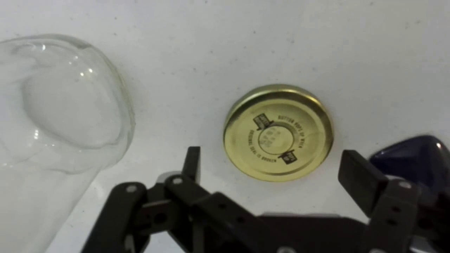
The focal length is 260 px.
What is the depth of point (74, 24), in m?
0.14
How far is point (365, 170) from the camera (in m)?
0.13
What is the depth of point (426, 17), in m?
0.12
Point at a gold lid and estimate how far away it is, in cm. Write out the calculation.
Location: (278, 130)
Edge pixels: (224, 133), (332, 133)
Span in pixels = 332 − 224 = 108 px
True span ≈ 6.4 cm
Distance = focal length × true span ÷ span in pixels = 260 × 6.4 ÷ 108 = 15.4 cm
